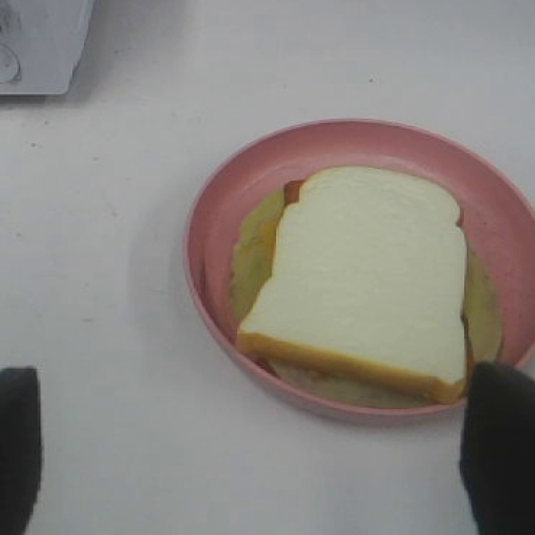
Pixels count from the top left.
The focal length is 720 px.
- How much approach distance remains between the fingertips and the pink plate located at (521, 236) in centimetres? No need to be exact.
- 30 cm.
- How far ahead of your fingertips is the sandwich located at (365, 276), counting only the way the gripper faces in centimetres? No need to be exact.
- 24 cm.
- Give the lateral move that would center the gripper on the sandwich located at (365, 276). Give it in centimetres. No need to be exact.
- Right: 6 cm.
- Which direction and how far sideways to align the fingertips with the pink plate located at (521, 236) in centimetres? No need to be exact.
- Right: 17 cm.
